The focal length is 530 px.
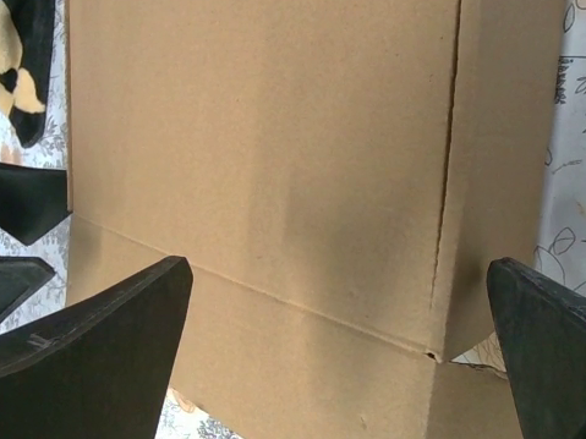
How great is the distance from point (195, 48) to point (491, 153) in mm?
123

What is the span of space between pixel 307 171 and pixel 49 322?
0.283 feet

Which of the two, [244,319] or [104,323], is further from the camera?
[244,319]

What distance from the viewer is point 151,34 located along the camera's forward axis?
9.06 inches

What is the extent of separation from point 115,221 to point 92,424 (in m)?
0.187

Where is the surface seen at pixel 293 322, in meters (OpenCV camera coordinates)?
(0.000, 0.034, 0.176)

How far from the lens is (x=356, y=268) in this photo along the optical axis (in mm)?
153

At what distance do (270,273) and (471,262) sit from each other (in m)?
0.071

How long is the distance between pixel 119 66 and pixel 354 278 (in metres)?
0.169

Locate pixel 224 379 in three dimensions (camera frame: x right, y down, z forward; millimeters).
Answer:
(-26, 62, 210)

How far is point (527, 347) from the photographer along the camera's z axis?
4.55 inches

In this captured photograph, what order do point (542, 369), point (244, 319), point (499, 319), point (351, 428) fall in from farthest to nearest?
point (244, 319)
point (351, 428)
point (499, 319)
point (542, 369)

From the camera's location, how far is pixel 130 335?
0.112 metres

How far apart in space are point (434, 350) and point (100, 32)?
0.742 ft

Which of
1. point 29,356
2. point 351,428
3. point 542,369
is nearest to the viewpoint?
point 29,356

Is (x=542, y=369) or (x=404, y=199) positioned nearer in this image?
(x=542, y=369)

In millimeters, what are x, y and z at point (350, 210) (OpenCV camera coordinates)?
(17, -3, 152)

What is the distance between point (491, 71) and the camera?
12.8 centimetres

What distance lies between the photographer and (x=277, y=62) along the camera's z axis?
0.557 ft

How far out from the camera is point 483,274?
14.4 centimetres

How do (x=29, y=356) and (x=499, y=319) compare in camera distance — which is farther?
(x=499, y=319)

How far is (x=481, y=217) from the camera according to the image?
137 mm

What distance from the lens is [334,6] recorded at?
14.8 centimetres
